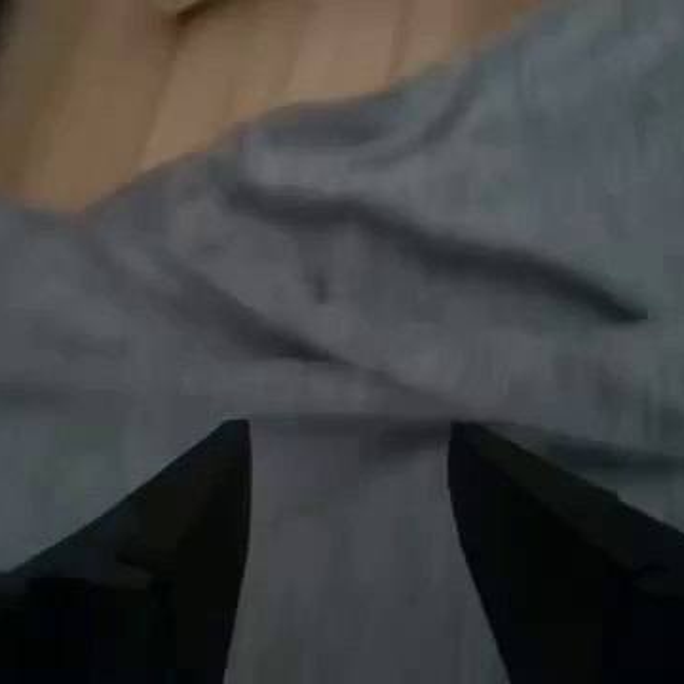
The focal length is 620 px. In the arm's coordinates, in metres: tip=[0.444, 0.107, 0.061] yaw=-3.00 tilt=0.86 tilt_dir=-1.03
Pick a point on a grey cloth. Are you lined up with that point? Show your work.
Grey cloth: at (561, 246)
Where the gripper would land if it went straight down: (434, 504)
Error right in the picture ≈ 0.040 m
Error up in the picture ≈ 0.063 m
Picture right, in the arm's axes = (cos(yaw), sin(yaw)) = (cos(-3.00), sin(-3.00)) = (-0.990, -0.141)
Picture up, in the arm's axes = (-sin(yaw), cos(yaw)) = (0.141, -0.990)
Move = error right * picture right + error up * picture up = 0.040 * (-0.990, -0.141) + 0.063 * (0.141, -0.990) = (-0.031, -0.068) m
New position = tip + move = (0.444, 0.107) + (-0.031, -0.068) = (0.413, 0.039) m
Distance to move = sqrt((-0.031)^2 + (-0.068)^2) = 0.075 m
Lined up (within 0.02 m)? 0.075 >= 0.02, so no
